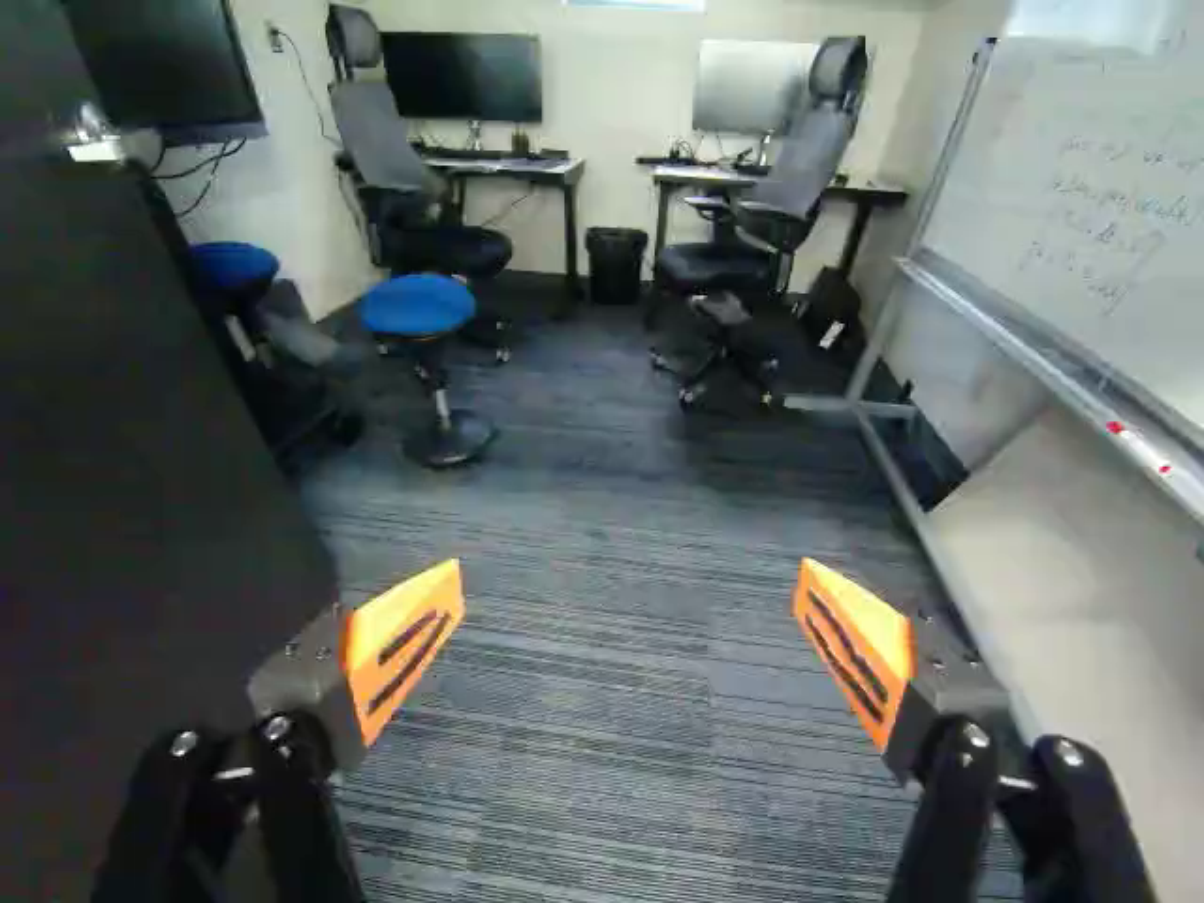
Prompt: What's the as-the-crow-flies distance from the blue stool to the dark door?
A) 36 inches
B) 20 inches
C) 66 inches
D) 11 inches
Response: A

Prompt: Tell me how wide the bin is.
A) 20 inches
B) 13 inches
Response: B

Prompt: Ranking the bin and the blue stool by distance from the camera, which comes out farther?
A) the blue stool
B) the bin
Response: B

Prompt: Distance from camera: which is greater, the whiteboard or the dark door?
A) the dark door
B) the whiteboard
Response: B

